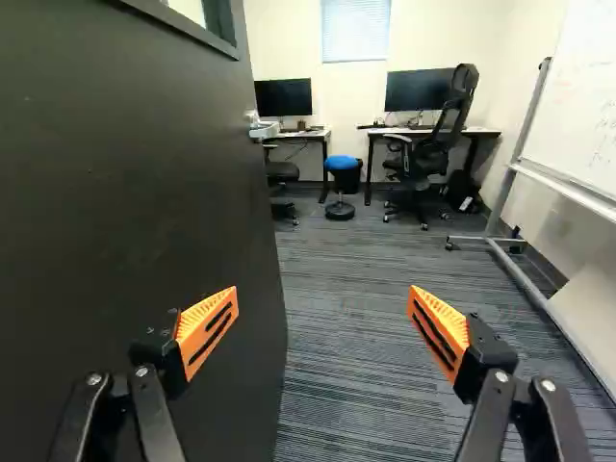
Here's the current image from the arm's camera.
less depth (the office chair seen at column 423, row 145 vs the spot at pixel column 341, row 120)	The office chair seen at column 423, row 145.
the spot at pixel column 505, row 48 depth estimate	2.15 m.
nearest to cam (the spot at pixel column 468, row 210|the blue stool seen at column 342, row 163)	The blue stool seen at column 342, row 163.
